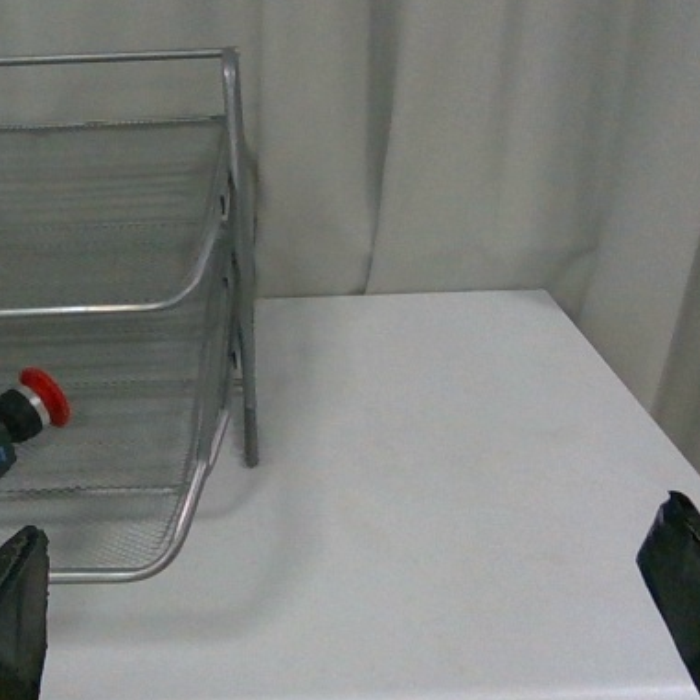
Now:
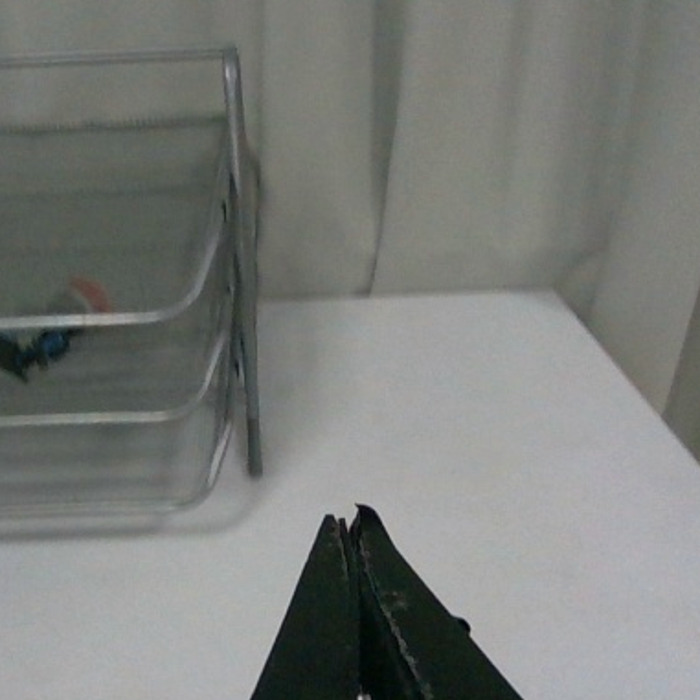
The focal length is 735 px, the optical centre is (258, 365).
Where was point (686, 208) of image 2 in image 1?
[673, 208]
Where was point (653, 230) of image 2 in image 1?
[641, 229]
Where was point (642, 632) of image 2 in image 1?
[624, 614]
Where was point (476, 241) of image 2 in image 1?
[470, 240]
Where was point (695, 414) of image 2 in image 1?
[684, 411]
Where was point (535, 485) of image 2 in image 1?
[524, 475]
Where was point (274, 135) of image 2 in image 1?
[272, 135]
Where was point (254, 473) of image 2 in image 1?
[250, 462]
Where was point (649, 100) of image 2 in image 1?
[637, 102]
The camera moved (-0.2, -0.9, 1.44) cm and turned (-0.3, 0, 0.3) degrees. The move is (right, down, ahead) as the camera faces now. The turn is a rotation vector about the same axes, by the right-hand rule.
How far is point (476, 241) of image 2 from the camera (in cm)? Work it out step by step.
Same point in image 1: (470, 240)
Lens distortion: small
Corrected for the turn = (470, 240) rotated by (0.3, 0, -0.3) degrees = (470, 235)
Shift in x = 470 - 476 = -6 px, too small to triangulate
Depth ≈ 70.9 cm
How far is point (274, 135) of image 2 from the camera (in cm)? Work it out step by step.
Same point in image 1: (272, 135)
Lens distortion: small
Corrected for the turn = (272, 135) rotated by (0.3, 0, -0.3) degrees = (271, 131)
Shift in y = 131 - 135 = -4 px, too small to triangulate
Depth ≈ 63.6 cm
